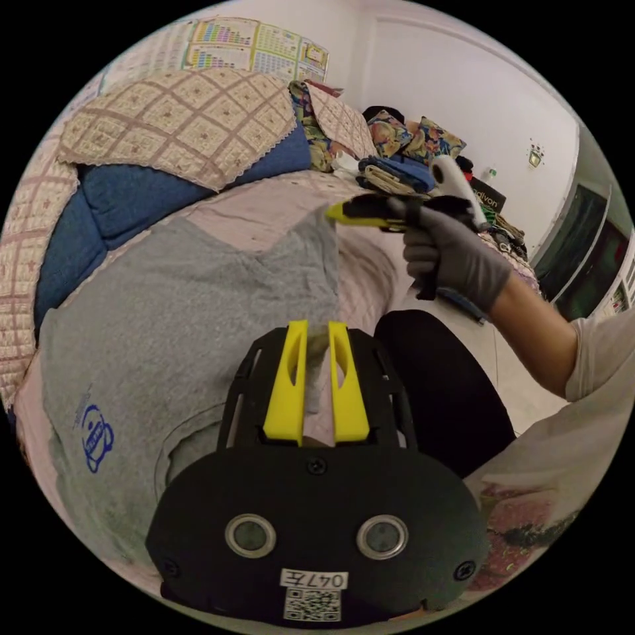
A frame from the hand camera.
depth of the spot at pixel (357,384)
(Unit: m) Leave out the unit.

0.079

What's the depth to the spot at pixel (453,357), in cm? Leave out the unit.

25.2

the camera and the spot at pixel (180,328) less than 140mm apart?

No.

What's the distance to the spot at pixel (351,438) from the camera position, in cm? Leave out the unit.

6.1

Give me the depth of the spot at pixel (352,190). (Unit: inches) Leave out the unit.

29.3

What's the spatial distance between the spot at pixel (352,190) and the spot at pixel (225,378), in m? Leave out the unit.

0.926

